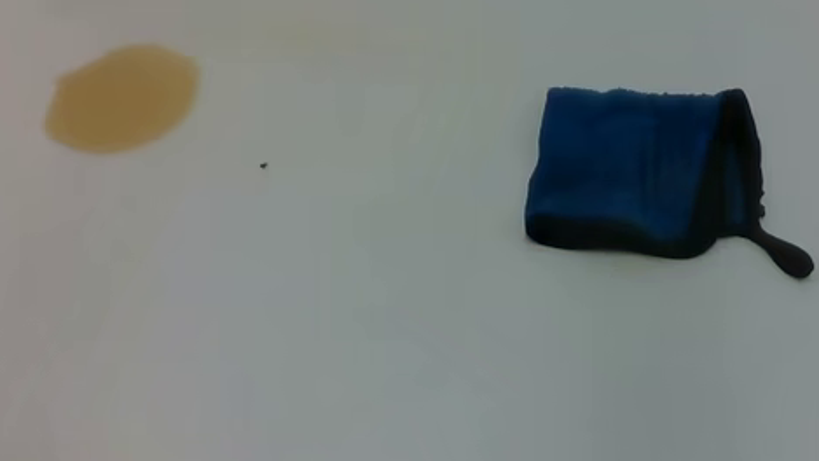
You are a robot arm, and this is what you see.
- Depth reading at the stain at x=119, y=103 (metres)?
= 0.613
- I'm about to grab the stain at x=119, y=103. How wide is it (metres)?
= 0.091
